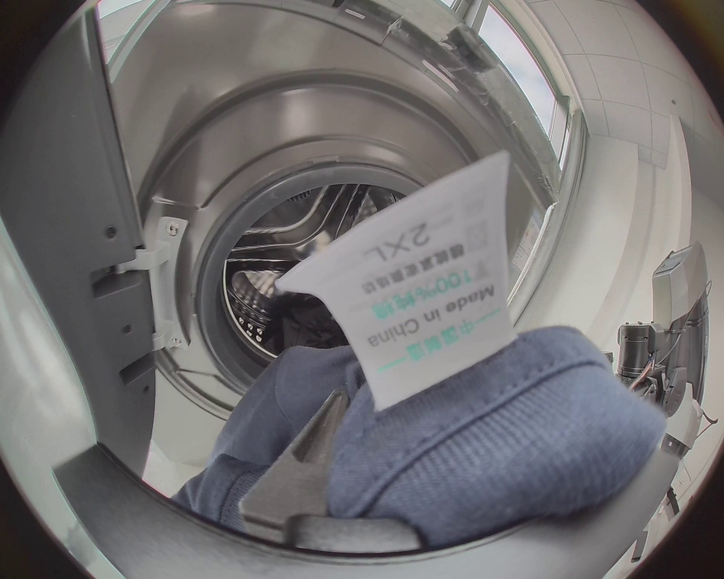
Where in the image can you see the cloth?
(483, 430)

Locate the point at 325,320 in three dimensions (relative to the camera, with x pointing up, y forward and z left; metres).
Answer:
(-0.063, 0.385, 0.073)

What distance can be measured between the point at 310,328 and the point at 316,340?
0.03 m

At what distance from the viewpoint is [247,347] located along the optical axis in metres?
0.24

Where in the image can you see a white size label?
[423,278]

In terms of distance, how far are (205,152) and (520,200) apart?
14.28 inches

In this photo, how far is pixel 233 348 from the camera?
0.21 metres

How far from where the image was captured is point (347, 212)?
437mm

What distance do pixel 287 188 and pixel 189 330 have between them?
0.536 feet

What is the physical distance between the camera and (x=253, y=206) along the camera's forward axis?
130mm

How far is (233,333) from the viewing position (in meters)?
0.22

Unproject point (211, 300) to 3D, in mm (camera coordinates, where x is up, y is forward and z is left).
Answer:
(-11, 150, 136)

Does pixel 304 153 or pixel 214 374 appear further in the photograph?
pixel 214 374

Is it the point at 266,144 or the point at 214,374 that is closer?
the point at 266,144

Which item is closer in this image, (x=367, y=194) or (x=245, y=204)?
(x=245, y=204)

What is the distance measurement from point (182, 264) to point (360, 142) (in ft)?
0.58

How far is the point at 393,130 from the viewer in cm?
13.9

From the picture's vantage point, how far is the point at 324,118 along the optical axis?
4.70 inches

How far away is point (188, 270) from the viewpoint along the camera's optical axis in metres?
0.13
